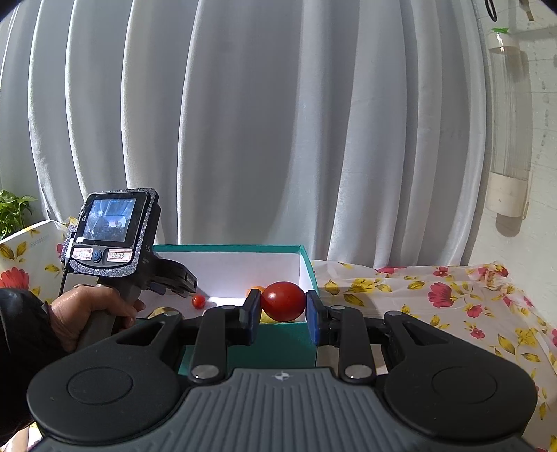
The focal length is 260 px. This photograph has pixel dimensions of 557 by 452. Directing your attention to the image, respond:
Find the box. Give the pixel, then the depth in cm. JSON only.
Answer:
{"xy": [226, 248], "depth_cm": 44.1}

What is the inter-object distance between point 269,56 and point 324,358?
1.772 feet

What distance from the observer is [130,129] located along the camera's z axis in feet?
1.377

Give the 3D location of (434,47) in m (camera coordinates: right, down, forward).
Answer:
(0.338, -0.415, 0.385)

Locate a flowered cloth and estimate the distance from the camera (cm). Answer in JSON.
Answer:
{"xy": [435, 299], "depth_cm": 45.0}

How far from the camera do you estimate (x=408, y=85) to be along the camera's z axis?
0.436 meters

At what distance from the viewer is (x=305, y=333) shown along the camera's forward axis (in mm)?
257

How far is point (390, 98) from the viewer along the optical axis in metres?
0.442

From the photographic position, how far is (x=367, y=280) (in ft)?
1.680

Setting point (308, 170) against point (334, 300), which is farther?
point (308, 170)

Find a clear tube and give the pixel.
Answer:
(510, 139)

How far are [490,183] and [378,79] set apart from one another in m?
0.312

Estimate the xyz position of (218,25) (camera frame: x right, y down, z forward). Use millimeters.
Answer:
(-121, -402, 369)

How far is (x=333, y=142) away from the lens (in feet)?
1.648

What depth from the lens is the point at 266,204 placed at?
0.552 meters

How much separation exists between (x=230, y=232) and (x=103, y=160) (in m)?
0.359

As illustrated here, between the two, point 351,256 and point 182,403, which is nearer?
point 182,403

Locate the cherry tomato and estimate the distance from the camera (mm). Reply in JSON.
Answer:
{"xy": [198, 301], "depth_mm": 436}

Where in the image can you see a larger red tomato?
[283, 301]

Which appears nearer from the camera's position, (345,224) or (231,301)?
(231,301)

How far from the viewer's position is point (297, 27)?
404 millimetres

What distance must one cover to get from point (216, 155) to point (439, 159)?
50.3 cm
